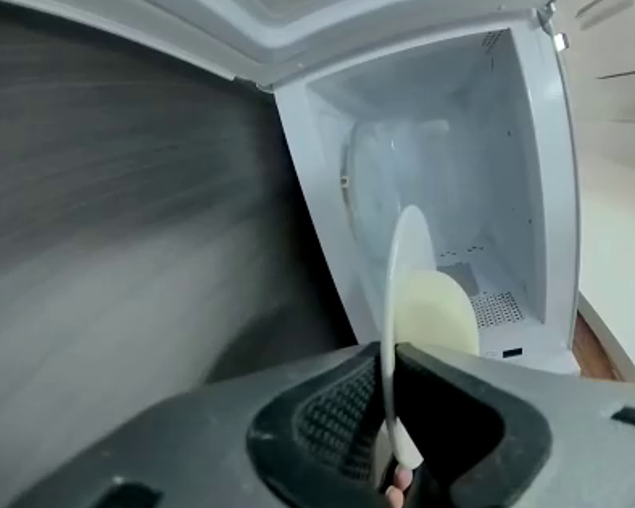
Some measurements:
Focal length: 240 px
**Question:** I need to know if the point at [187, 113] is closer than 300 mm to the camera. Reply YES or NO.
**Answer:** YES.

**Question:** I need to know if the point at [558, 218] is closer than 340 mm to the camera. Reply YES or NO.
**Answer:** YES.

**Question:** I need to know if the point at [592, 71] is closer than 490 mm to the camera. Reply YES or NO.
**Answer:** NO.

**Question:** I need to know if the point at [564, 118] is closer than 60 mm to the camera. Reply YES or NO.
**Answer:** NO.

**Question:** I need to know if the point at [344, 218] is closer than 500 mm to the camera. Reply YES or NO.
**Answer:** YES.

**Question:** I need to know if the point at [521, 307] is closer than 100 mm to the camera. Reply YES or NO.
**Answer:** NO.

